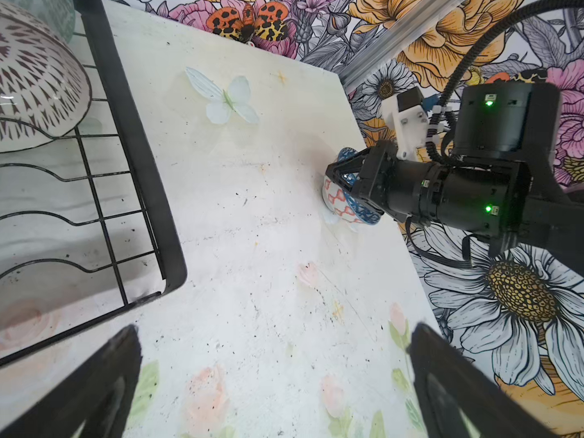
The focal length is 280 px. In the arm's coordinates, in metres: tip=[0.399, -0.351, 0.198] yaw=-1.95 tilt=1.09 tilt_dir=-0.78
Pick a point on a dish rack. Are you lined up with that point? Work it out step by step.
Dish rack: at (34, 299)
Spot straight below the gripper: (141, 342)
Gap right in the image ≈ -0.079 m
Gap up in the image ≈ 0.025 m
Image right, in the arm's axes = (cos(yaw), sin(yaw)) = (cos(-1.95), sin(-1.95)) = (-0.370, -0.929)
Image up, in the arm's axes = (-sin(yaw), cos(yaw)) = (0.929, -0.370)
Move = gap right × image right + gap up × image up = -0.079 × (-0.370, -0.929) + 0.025 × (0.929, -0.370) = (0.052, 0.064) m
Goal = tip + move = (0.399, -0.351) + (0.052, 0.064) = (0.451, -0.287) m
Length of the move = √(0.052² + 0.064²) = 0.082 m
Lined up (within 0.02 m)? 0.082 ≥ 0.02, so no
